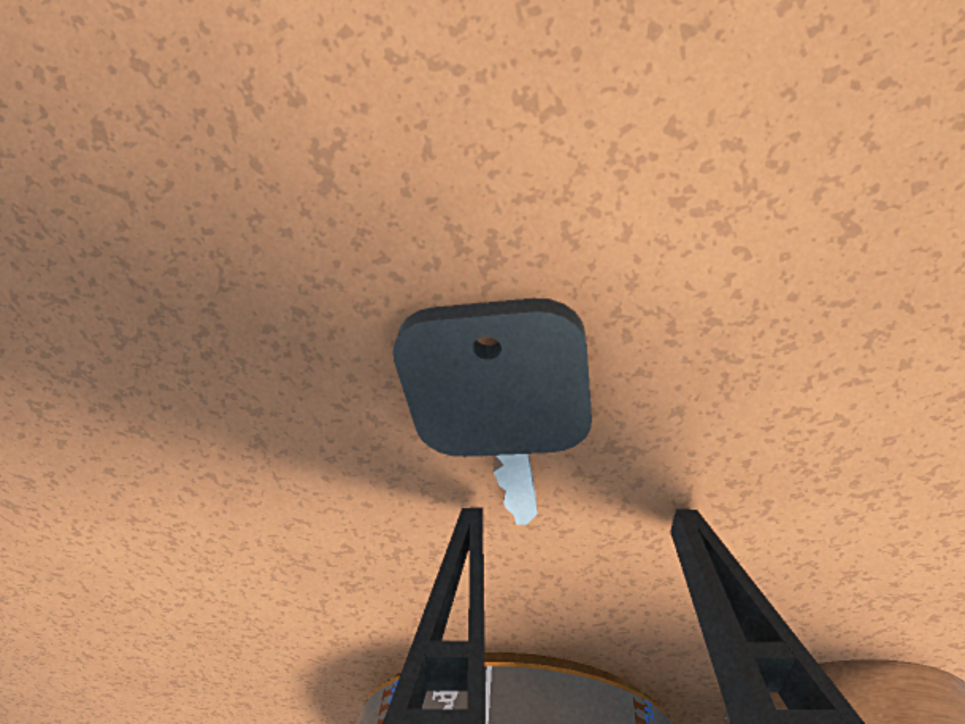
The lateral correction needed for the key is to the left.
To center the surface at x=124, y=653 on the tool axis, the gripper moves 11.2cm to the left and 7.3cm down.
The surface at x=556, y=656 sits 5.7cm from the gripper's fingertips.
